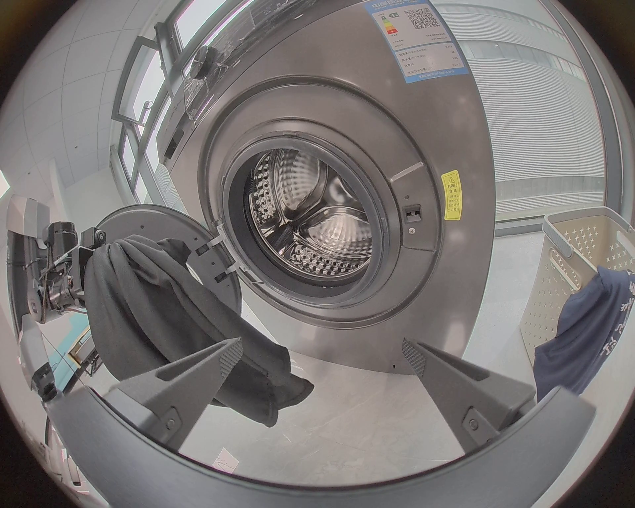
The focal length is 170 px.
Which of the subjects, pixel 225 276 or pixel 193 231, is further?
pixel 225 276

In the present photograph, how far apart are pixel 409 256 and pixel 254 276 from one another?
0.358 metres

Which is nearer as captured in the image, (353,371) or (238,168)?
(238,168)

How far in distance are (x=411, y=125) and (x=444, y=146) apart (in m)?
0.039

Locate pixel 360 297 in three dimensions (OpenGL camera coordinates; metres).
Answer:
(0.076, -0.078, -0.293)

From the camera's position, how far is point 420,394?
13.04 inches

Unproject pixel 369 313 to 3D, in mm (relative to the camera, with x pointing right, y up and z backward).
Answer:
(98, -113, -306)

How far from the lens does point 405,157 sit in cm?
15.4

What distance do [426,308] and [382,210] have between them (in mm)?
175

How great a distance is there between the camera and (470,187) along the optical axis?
13.4cm

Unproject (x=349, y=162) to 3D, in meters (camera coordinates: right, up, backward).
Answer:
(0.037, 0.106, -0.182)

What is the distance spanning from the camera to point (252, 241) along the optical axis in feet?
1.307

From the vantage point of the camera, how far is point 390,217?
20.0 cm

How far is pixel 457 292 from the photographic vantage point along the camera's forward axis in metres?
0.203

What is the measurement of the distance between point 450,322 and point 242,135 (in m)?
0.452

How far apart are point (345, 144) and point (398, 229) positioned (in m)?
0.121

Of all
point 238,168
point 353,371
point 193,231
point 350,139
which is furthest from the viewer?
point 353,371

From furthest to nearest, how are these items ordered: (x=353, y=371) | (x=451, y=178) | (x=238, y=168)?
(x=353, y=371)
(x=238, y=168)
(x=451, y=178)

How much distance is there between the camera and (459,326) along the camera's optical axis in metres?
0.231

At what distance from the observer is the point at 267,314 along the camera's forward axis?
488mm

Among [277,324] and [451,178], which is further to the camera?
[277,324]

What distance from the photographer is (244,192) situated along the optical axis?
13.19 inches

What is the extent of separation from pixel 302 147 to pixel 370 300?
0.260 metres
